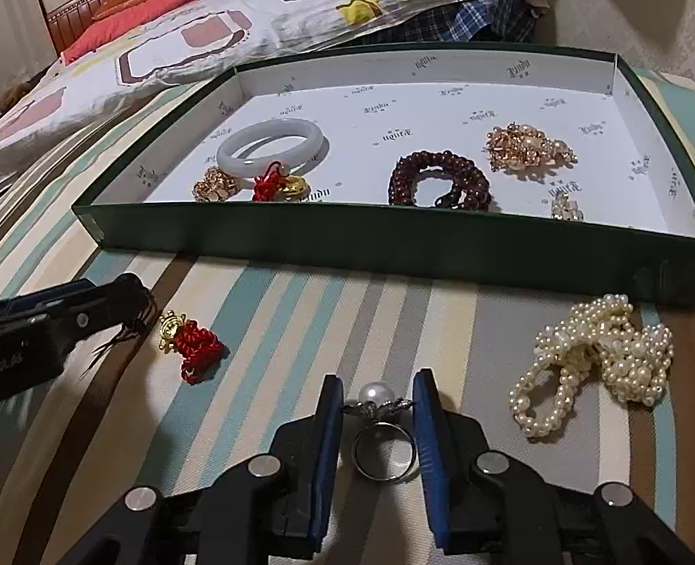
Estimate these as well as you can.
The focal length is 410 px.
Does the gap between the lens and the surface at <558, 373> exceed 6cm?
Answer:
yep
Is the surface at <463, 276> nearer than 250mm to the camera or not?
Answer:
yep
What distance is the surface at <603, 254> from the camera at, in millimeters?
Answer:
Somewhere near 119mm.
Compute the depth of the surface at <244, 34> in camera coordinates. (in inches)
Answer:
24.7in or so.
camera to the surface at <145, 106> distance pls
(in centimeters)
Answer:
The depth is 47.5cm.
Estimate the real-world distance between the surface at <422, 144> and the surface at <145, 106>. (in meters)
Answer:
Best guess: 0.435m.
